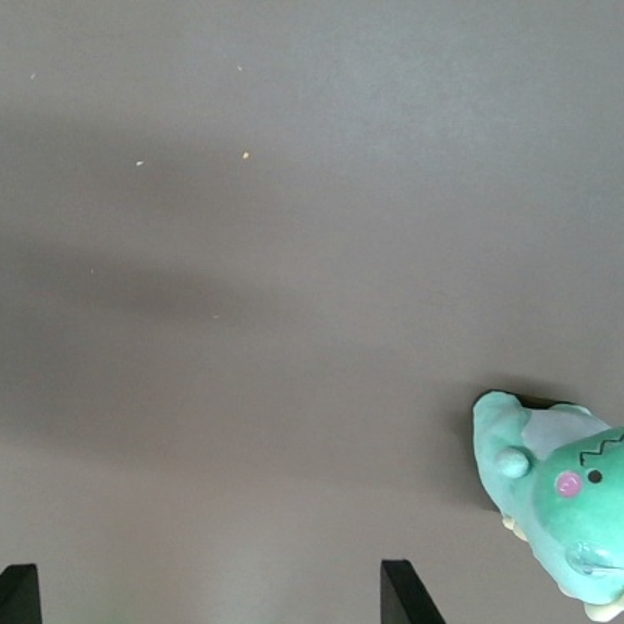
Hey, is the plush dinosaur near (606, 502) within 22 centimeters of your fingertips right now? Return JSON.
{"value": false}

